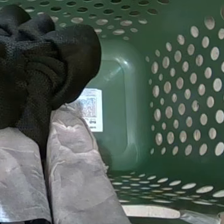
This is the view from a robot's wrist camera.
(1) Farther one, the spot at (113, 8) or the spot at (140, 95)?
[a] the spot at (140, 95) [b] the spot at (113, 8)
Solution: [a]
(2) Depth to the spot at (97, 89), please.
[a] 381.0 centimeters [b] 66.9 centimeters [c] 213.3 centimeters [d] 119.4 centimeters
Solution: [b]
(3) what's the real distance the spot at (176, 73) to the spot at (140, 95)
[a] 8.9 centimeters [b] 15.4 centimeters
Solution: [a]
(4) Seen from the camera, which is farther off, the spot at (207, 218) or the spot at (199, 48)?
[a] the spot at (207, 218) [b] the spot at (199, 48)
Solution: [b]
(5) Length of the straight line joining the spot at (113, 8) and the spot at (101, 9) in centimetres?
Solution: 1.5 centimeters.
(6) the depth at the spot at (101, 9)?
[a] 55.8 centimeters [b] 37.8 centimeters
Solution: [a]
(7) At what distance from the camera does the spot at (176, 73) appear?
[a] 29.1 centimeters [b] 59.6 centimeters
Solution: [b]
